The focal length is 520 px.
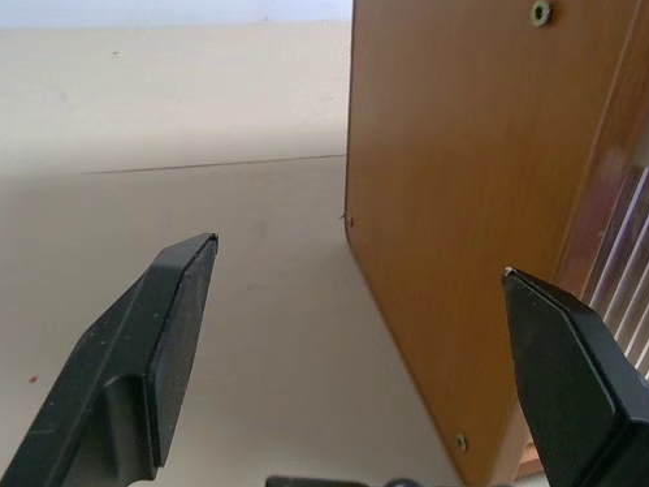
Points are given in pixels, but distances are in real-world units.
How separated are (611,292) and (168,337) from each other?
9.8 centimetres

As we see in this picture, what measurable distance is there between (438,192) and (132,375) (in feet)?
0.340

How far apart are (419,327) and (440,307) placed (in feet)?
0.070

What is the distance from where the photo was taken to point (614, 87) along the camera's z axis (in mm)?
83

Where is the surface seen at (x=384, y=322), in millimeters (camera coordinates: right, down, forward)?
(24, 32, 209)

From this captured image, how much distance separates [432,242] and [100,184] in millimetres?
211

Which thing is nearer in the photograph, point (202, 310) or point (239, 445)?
point (202, 310)

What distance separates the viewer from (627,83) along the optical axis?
0.082 meters

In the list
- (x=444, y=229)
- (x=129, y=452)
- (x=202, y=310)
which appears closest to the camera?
(x=129, y=452)

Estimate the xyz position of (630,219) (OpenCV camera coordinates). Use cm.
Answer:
(6.2, -0.5, 10.3)

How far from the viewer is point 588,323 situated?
0.085 m

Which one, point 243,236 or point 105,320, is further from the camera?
point 243,236

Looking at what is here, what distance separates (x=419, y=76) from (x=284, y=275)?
113mm

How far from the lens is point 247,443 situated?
0.163 m

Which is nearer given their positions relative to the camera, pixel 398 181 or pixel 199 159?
pixel 398 181

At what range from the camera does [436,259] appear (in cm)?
15.4

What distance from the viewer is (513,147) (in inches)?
4.35

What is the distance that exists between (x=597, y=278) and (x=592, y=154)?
3.5 centimetres

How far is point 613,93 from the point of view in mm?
83

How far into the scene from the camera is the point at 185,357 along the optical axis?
8.6 cm

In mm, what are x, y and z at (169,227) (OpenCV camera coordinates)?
(-77, -8, 258)

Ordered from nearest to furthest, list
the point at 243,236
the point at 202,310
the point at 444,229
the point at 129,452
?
the point at 129,452 → the point at 202,310 → the point at 444,229 → the point at 243,236

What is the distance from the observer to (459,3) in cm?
12.5
